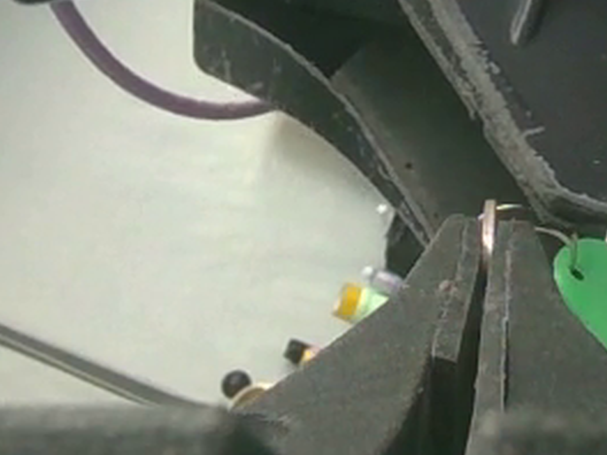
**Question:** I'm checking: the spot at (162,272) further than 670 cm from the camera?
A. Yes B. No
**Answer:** B

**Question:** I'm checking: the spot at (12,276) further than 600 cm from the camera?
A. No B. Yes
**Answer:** A

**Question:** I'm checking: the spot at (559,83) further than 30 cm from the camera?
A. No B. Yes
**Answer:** A

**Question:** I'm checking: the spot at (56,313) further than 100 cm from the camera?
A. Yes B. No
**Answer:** A

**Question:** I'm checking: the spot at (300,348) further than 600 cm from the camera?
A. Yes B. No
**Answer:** B

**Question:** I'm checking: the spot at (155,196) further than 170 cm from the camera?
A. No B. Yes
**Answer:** B

